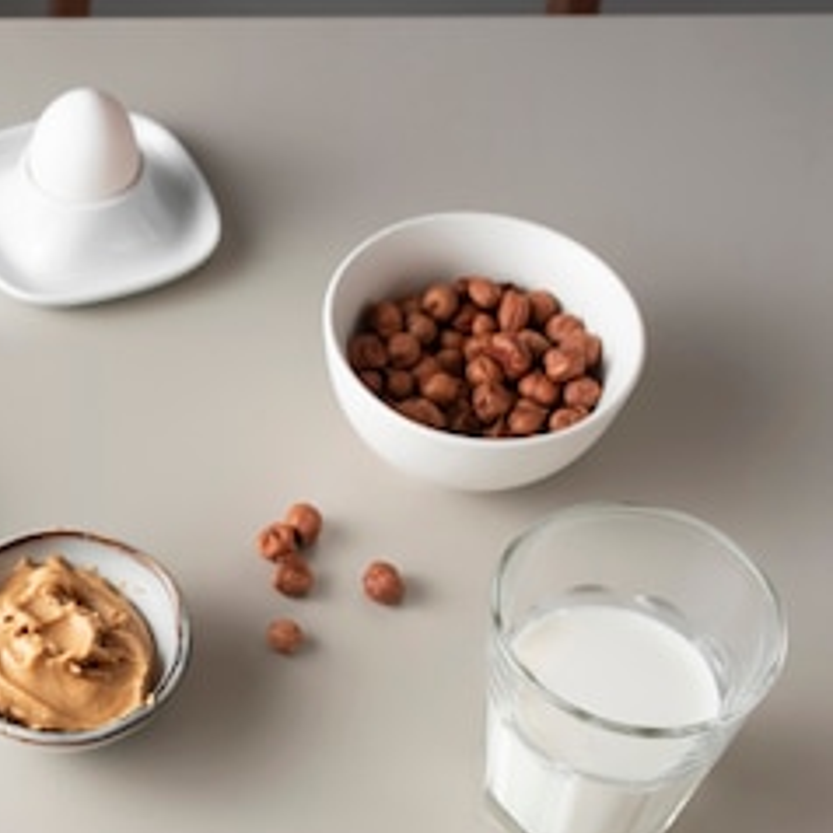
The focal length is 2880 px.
[INFO] gripper opening for the white bowl of hazelnuts located at column 481, row 348 (meters): 0.11
[INFO] distance camera to the white bowl of hazelnuts located at column 481, row 348 (meters): 0.96
